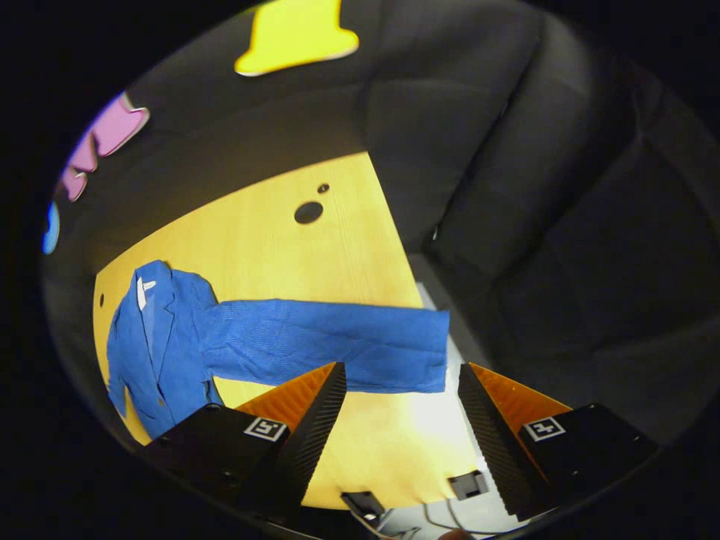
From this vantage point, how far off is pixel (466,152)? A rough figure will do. 47 cm.
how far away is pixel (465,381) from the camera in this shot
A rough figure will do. 12 cm.
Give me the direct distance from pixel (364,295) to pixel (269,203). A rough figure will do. 28 cm.
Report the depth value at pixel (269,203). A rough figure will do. 44 cm.
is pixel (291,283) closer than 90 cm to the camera Yes.
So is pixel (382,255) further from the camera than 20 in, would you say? No.
